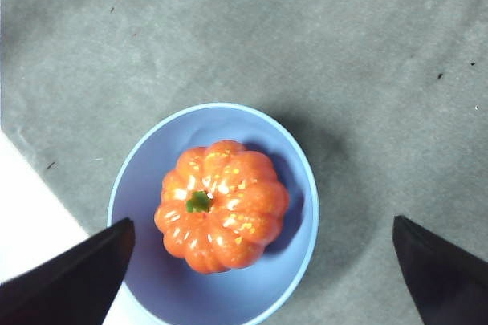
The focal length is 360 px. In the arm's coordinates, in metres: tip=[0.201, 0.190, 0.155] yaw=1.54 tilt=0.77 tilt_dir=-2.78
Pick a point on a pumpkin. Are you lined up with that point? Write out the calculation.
Pumpkin: at (221, 205)
Where the gripper would land if lowered straight down: (313, 242)
Offset right in the image ~ -0.052 m
Offset up in the image ~ 0.020 m
Image right, in the arm's axes = (cos(yaw), sin(yaw)) = (cos(1.54), sin(1.54)) = (0.031, 1.000)
Image up, in the arm's axes = (-sin(yaw), cos(yaw)) = (-1.000, 0.031)
Move = offset right * image right + offset up * image up = -0.052 * (0.031, 1.000) + 0.020 * (-1.000, 0.031) = (-0.022, -0.051) m
New position = tip + move = (0.201, 0.190) + (-0.022, -0.051) = (0.179, 0.139) m
Distance to move = sqrt((-0.022)**2 + (-0.051)**2) = 0.056 m
Lined up (within 0.02 m)? 0.056 >= 0.02, so no
